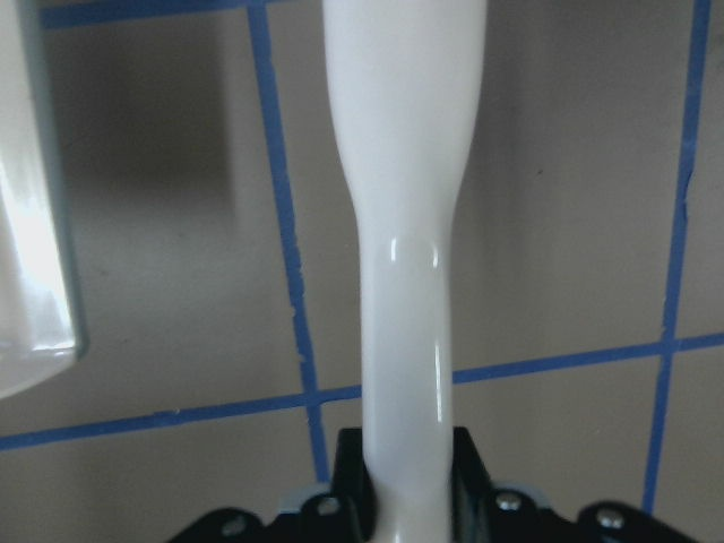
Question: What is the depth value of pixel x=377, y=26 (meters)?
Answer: 0.118 meters

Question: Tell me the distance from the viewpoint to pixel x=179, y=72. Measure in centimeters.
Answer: 27.7 centimeters

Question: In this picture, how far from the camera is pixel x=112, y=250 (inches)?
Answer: 11.9 inches

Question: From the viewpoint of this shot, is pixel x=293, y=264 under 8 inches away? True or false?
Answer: False

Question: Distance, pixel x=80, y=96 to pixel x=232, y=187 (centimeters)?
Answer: 9.0 centimeters

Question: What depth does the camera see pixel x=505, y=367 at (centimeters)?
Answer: 35.4 centimeters

